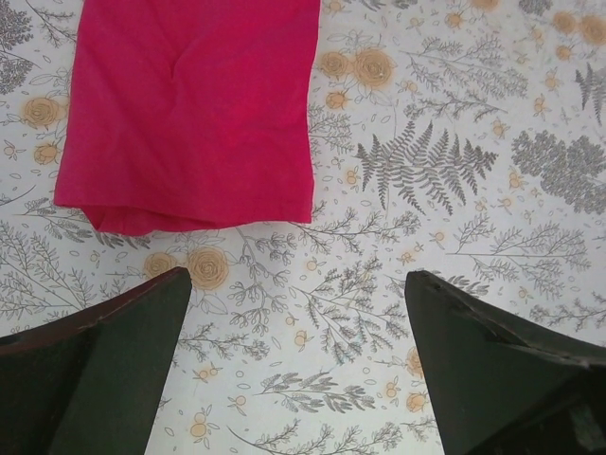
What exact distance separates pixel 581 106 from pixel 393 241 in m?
0.28

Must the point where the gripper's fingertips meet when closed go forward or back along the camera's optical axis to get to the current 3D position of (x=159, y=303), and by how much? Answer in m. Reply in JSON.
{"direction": "back", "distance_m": 0.031}

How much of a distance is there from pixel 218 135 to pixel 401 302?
0.23 meters

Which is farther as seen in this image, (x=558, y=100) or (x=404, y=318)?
(x=558, y=100)

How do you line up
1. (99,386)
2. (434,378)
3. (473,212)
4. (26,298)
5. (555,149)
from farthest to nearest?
(555,149), (473,212), (26,298), (434,378), (99,386)

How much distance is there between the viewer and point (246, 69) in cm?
34.1

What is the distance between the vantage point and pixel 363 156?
1.211ft

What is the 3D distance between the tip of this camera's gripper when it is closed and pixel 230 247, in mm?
199

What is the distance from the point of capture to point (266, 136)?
13.18 inches

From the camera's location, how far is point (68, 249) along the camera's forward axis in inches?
12.45

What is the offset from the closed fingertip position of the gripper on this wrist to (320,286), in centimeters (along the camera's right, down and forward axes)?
(1.8, 3.2, 19.7)

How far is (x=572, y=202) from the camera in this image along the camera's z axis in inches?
15.78

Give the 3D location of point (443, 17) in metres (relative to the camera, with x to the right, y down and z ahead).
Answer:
(0.154, -0.239, 0.406)

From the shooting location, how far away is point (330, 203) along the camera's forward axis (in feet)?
1.17

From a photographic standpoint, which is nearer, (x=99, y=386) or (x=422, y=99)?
(x=99, y=386)

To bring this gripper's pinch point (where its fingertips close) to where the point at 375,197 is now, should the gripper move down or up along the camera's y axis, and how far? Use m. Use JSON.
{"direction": "up", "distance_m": 0.053}

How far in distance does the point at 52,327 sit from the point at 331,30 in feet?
1.27

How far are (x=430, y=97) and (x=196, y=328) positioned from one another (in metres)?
0.33

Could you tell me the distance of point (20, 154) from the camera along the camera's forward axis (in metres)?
0.32

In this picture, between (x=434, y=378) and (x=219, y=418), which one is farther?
(x=219, y=418)

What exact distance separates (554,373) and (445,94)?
387mm

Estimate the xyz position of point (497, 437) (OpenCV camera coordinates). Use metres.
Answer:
(0.044, 0.047, 0.083)

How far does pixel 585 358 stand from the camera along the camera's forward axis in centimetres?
6.3

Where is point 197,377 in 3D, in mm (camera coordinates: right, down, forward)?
(-94, 127, 320)

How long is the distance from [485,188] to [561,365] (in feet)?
1.19

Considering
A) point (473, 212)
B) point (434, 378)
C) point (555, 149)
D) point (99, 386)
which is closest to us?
point (99, 386)

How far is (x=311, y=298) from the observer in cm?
34.4
